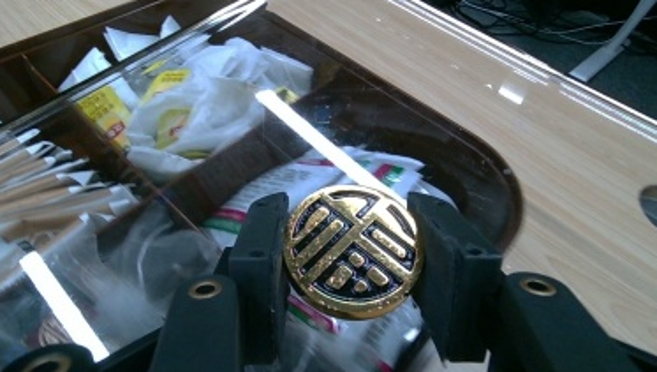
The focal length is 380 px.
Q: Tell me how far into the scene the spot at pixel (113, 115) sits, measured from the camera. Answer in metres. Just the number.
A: 0.210
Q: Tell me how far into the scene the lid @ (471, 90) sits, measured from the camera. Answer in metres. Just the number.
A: 0.322
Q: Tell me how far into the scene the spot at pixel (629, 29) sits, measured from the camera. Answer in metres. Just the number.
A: 1.526
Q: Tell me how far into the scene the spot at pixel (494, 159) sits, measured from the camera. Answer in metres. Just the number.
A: 0.187
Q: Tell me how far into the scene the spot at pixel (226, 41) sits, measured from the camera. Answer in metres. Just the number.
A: 0.264
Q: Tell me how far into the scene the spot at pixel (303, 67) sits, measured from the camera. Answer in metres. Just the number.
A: 0.240
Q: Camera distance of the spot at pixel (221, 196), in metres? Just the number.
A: 0.202
